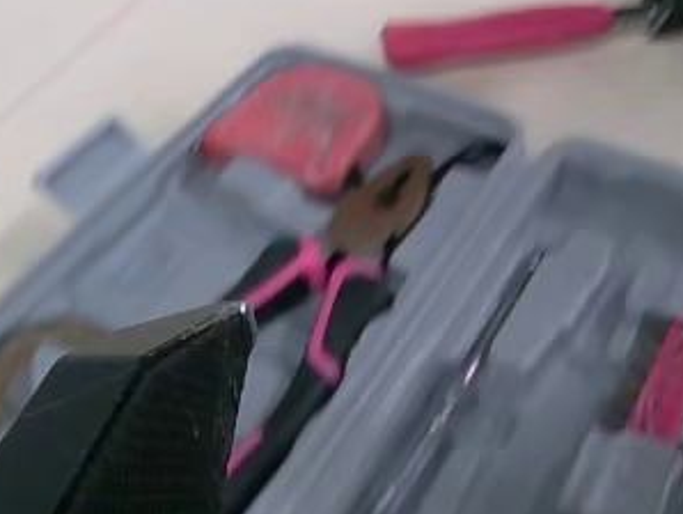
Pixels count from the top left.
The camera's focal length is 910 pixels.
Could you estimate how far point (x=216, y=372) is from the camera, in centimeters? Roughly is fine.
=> 9
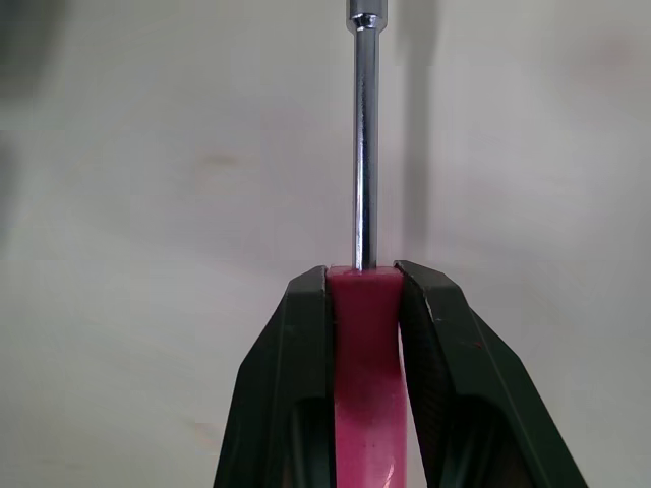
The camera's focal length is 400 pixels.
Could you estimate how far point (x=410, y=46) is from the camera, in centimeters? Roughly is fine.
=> 10
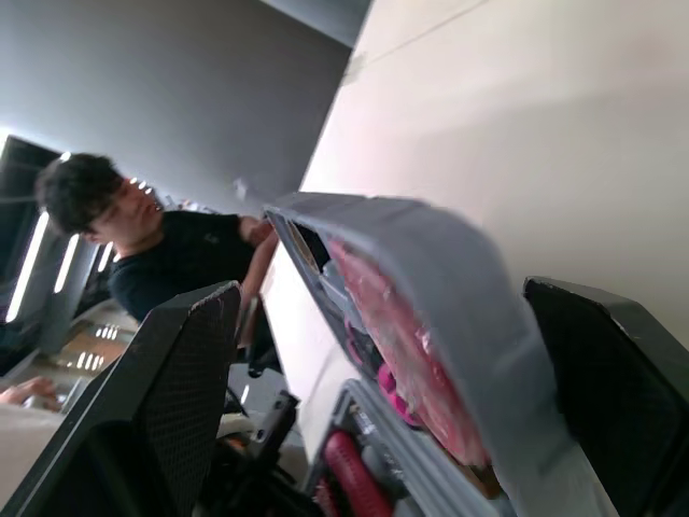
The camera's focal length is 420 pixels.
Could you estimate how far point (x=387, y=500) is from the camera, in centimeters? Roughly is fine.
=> 21
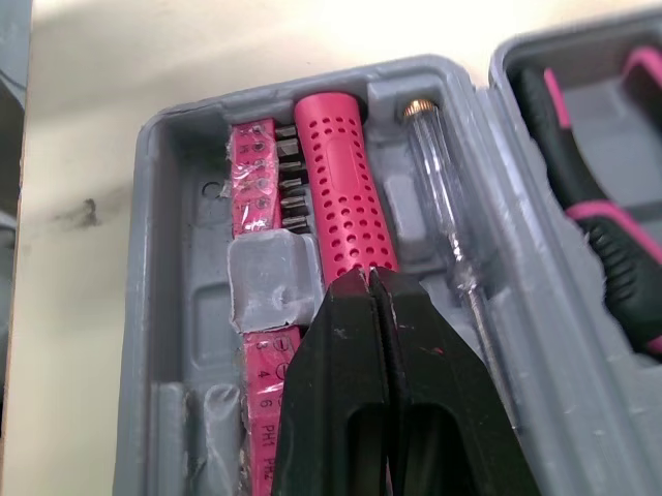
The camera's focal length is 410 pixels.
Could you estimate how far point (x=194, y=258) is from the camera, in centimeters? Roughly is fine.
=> 13
